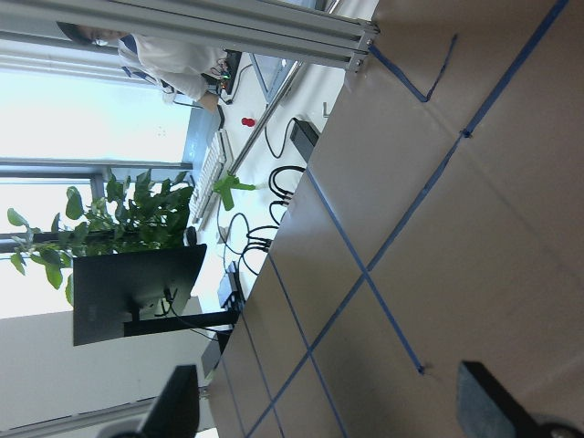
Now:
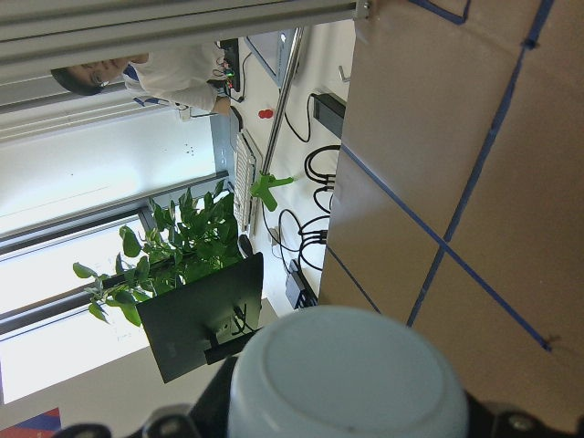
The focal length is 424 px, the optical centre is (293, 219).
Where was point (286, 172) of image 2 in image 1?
[251, 179]
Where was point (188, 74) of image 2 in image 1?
[185, 61]
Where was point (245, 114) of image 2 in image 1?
[228, 116]
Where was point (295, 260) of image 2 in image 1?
[235, 262]
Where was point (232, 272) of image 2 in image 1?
[174, 253]
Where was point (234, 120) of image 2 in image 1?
[216, 118]
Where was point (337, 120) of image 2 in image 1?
[308, 147]
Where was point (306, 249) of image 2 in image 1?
[248, 253]
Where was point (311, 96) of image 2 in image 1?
[293, 119]
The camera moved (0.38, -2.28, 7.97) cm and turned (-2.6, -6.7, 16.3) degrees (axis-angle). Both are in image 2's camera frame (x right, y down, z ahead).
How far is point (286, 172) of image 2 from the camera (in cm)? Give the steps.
In image 1: (251, 179)
Lens distortion: small
Without the rotation = (251, 179) rotated by (2.6, 6.7, -16.3) degrees = (288, 166)
Disparity in y = 166 - 172 = -6 px, too small to triangulate
Depth by eye ≈ 109.6 cm
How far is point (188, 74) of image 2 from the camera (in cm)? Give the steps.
In image 1: (185, 61)
Lens distortion: small
Without the rotation = (185, 61) rotated by (2.6, 6.7, -16.3) degrees = (193, 73)
Disparity in x = 193 - 188 = 5 px, too small to triangulate
Depth by eye ≈ 148.4 cm
